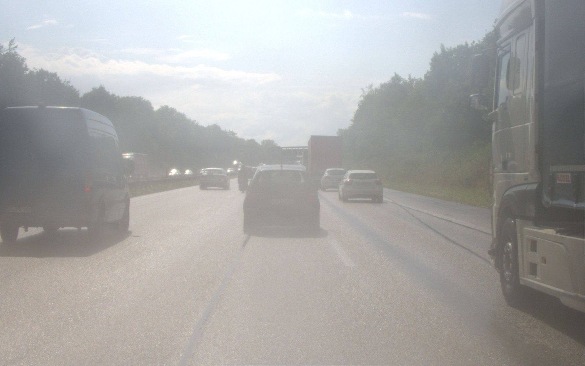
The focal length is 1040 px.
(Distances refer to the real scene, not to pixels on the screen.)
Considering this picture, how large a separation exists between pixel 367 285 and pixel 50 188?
7.76 meters

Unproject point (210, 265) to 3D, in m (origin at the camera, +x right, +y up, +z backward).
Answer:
(-1.20, -1.28, -15.72)

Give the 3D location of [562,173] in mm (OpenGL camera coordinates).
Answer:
(2601, 53, -9967)

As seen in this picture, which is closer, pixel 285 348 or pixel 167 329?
pixel 285 348

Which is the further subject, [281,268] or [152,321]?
[281,268]

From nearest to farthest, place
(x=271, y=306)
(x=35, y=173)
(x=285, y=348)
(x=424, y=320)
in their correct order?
(x=285, y=348) < (x=424, y=320) < (x=271, y=306) < (x=35, y=173)

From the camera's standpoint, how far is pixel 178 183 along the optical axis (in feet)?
228

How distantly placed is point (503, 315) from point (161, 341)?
361 cm

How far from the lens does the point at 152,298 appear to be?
11.8 m

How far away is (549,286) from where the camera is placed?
9.81 meters

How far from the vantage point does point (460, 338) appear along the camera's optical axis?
29.8ft

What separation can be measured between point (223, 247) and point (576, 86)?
10954 millimetres

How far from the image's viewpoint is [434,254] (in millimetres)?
18005

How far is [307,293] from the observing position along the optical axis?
1252cm

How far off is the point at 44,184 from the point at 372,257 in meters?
6.11

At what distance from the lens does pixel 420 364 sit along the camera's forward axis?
7.93 m

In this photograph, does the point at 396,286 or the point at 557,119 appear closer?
the point at 557,119

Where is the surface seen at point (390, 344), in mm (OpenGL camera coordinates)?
(840, -1381, -8813)

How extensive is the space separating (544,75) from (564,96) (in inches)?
23.8

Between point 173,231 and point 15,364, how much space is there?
1581cm

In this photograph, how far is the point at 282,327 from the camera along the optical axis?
31.6 ft

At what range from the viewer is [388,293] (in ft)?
40.2

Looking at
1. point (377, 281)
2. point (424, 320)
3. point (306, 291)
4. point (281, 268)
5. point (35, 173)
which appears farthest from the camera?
point (35, 173)
